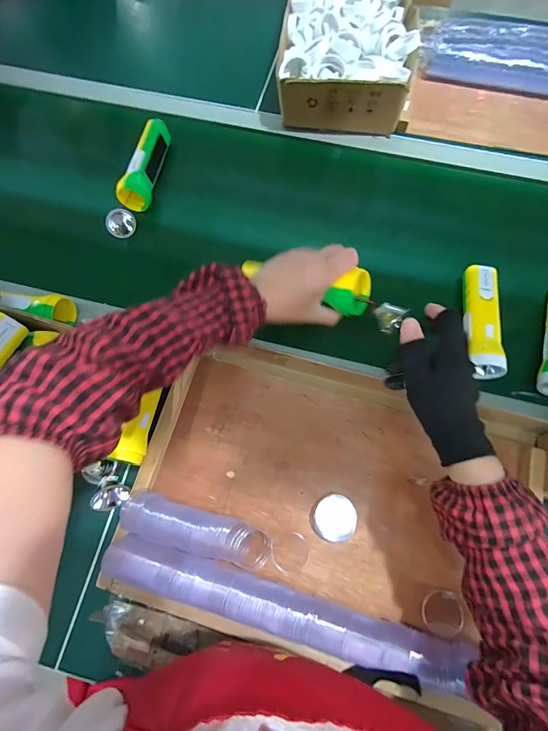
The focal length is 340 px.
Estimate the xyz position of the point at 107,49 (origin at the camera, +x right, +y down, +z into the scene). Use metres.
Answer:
(-0.436, -0.831, 0.896)

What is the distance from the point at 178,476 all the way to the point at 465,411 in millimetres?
337

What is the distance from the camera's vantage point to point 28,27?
2.550ft

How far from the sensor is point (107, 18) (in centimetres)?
85.9

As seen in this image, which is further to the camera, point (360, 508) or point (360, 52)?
point (360, 52)

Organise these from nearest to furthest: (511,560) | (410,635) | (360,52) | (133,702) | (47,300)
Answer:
(133,702) < (511,560) < (410,635) < (47,300) < (360,52)

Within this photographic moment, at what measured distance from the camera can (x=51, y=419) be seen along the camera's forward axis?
0.799 ft

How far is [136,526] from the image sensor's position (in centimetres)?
38.7

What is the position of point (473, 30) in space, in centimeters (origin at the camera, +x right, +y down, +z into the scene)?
(38.3, -64.1, 65.2)

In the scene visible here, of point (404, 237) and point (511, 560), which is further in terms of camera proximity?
point (404, 237)

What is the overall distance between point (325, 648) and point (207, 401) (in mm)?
302

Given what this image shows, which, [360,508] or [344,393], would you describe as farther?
[344,393]

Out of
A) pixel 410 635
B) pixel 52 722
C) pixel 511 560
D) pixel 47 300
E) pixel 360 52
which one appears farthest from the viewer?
pixel 360 52

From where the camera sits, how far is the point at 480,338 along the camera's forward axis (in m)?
0.463

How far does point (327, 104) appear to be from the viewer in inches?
22.65

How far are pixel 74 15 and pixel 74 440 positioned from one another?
1.116 metres

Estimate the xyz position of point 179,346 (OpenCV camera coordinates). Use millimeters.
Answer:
(-89, -18, 323)

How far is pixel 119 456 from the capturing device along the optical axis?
396 millimetres

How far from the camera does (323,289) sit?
1.227 feet

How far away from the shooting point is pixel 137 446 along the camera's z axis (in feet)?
1.370

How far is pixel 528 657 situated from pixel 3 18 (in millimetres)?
1332

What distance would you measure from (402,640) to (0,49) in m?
1.297

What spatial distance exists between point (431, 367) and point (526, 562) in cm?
17.2
